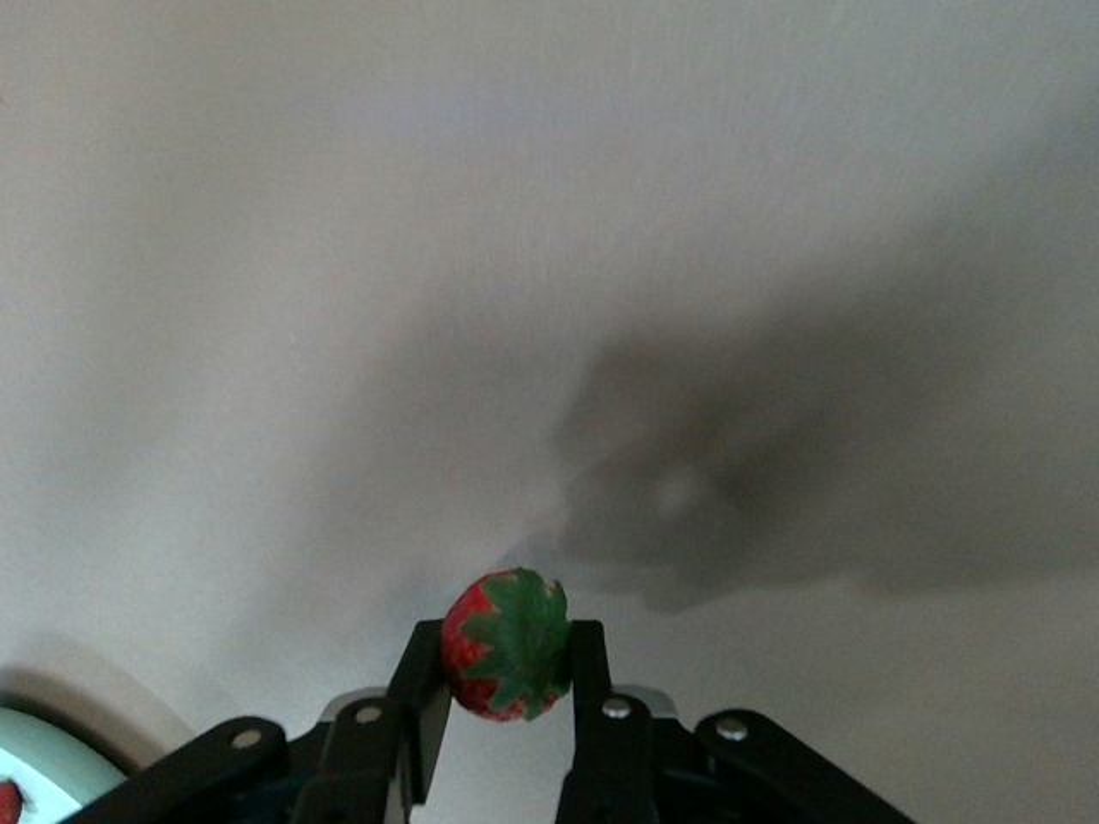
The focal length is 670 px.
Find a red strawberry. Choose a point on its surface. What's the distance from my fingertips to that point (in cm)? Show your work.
Where the fingertips would meet: pixel (510, 656), depth: about 16.4 cm
Red strawberry: pixel (505, 630), depth: about 13.6 cm
Forward = object depth - fingertip depth = 13.6 - 16.4 = -2.8 cm
Right of the fingertips: about 0.1 cm
Down from the fingertips: about -1.6 cm
Straight-line distance = sqrt(forward^2 + right^2 + down^2) = sqrt((-2.8)^2 + 0.1^2 + (-1.6)^2) = 3.2 cm
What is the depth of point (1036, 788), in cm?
15.8
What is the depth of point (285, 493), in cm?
20.1
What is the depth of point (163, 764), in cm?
10.3
